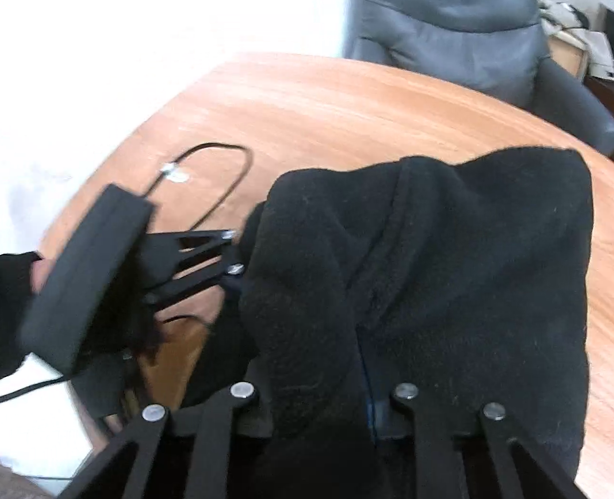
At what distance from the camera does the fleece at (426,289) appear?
15.4 centimeters
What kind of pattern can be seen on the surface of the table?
The tabletop has a streaky wood grain pattern.
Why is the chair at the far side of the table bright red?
The chair isn't bright red; it is a dark grayish color.
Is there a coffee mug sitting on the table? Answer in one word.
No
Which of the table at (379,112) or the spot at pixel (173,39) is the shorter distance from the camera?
the table at (379,112)
